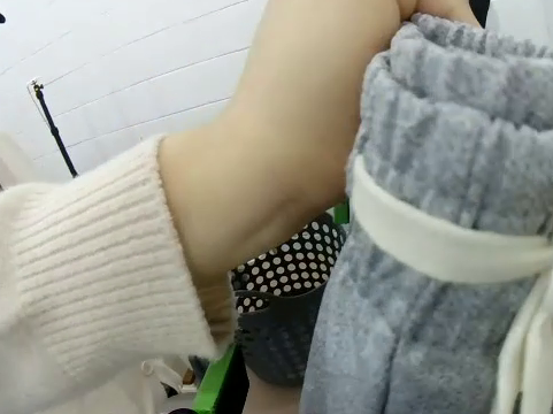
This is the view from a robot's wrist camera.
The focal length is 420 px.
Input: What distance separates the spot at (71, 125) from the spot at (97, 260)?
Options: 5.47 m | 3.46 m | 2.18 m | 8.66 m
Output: 2.18 m
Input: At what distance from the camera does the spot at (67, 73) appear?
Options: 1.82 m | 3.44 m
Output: 1.82 m
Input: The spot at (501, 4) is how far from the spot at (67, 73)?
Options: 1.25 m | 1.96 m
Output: 1.96 m
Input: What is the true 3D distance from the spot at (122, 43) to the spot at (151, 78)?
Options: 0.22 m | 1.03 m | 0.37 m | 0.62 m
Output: 0.22 m
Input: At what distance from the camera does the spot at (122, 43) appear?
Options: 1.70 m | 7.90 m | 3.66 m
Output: 1.70 m
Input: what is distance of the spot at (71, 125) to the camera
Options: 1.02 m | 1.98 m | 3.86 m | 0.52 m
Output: 1.98 m
